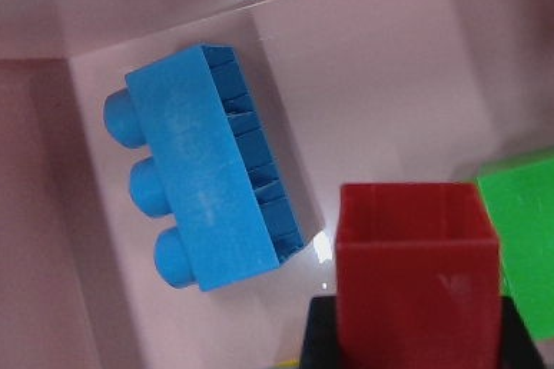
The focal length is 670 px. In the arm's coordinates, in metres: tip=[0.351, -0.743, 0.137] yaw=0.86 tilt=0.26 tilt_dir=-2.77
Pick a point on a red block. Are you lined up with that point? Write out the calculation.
Red block: pixel (418, 246)
Where the gripper would land: (411, 336)
Offset right in the image ≈ 0.007 m
Offset up in the image ≈ 0.029 m
Image right, in the arm's axes = (cos(yaw), sin(yaw)) = (cos(0.86), sin(0.86)) = (0.652, 0.758)
Image up, in the arm's axes = (-sin(yaw), cos(yaw)) = (-0.758, 0.652)
Move = offset right × image right + offset up × image up = 0.007 × (0.652, 0.758) + 0.029 × (-0.758, 0.652) = (-0.017, 0.024) m
New position = tip + move = (0.351, -0.743) + (-0.017, 0.024) = (0.334, -0.719) m
Distance to move = √((-0.017)² + 0.024²) = 0.029 m
Lined up (within 0.02 m)? 0.029 ≥ 0.02, so no
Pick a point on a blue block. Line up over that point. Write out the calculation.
Blue block: pixel (185, 105)
Where the gripper would land: (411, 336)
Offset right in the image ≈ -0.105 m
Offset up in the image ≈ 0.057 m
Image right, in the arm's axes = (cos(yaw), sin(yaw)) = (cos(0.86), sin(0.86)) = (0.652, 0.758)
Image up, in the arm's axes = (-sin(yaw), cos(yaw)) = (-0.758, 0.652)
Move = offset right × image right + offset up × image up = -0.105 × (0.652, 0.758) + 0.057 × (-0.758, 0.652) = (-0.112, -0.042) m
New position = tip + move = (0.351, -0.743) + (-0.112, -0.042) = (0.239, -0.785) m
Distance to move = √((-0.112)² + (-0.042)²) = 0.120 m
Already lined up (within 0.02 m)? 0.120 ≥ 0.02, so no
